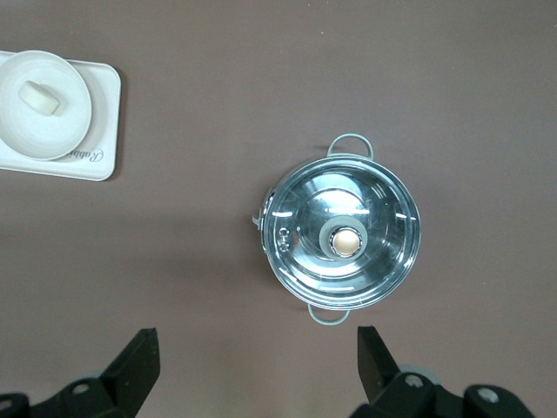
- breadth of the pot: 247mm
- Euclidean distance the pot near (x=337, y=224) to the plate near (x=41, y=137): 598mm
